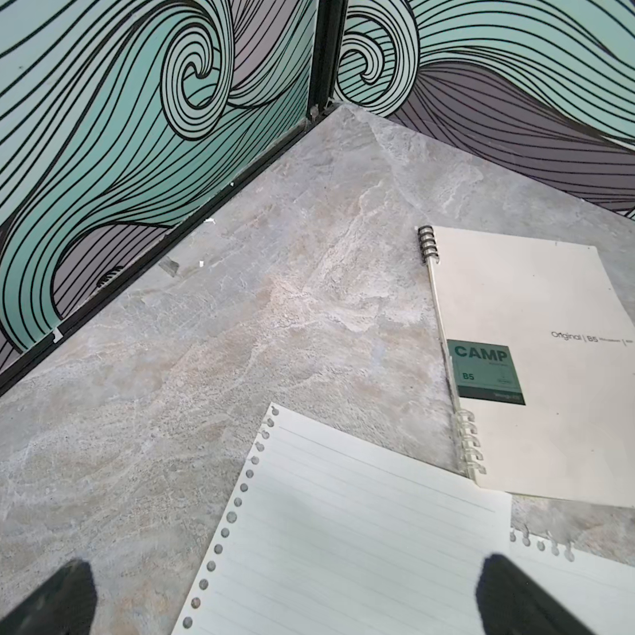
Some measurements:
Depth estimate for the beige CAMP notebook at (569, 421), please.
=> approximately 30.2 cm
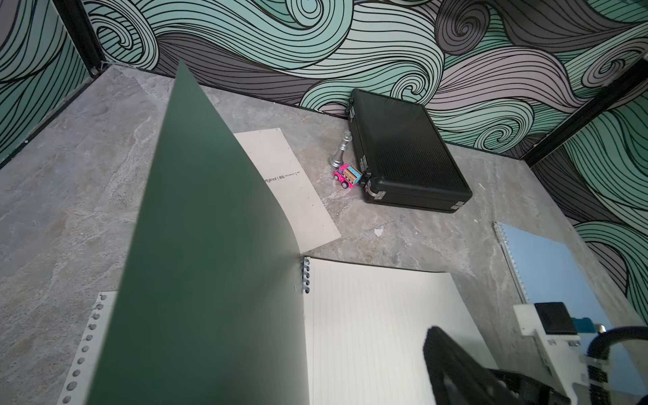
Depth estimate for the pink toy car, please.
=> approximately 43.3 cm
